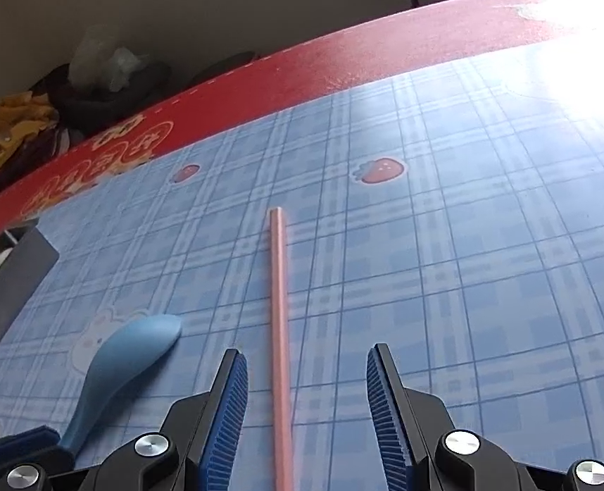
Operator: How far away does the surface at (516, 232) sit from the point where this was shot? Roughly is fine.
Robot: 17 cm
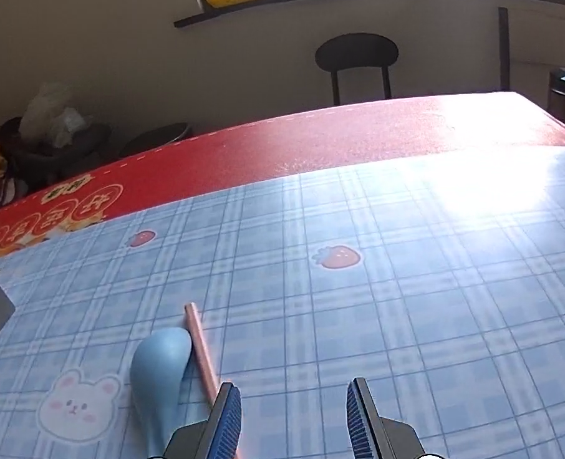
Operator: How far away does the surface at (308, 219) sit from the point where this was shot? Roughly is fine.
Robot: 29 cm
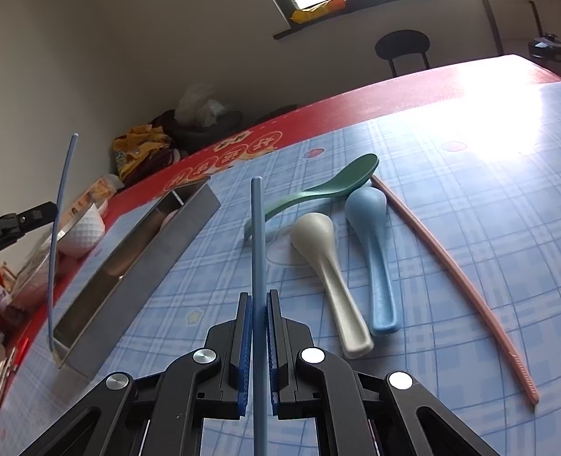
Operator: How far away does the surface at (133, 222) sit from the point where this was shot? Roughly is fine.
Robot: 49 cm
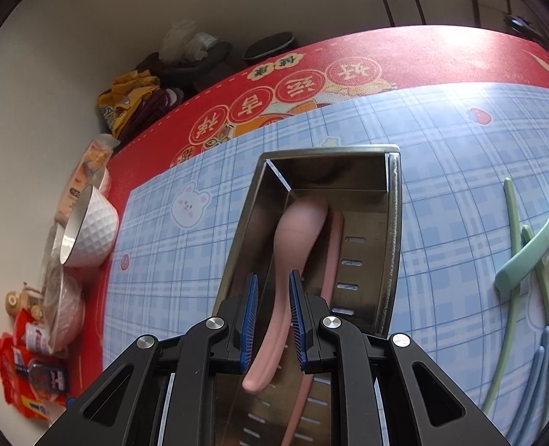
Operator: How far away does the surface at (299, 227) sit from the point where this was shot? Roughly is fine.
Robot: 15 cm
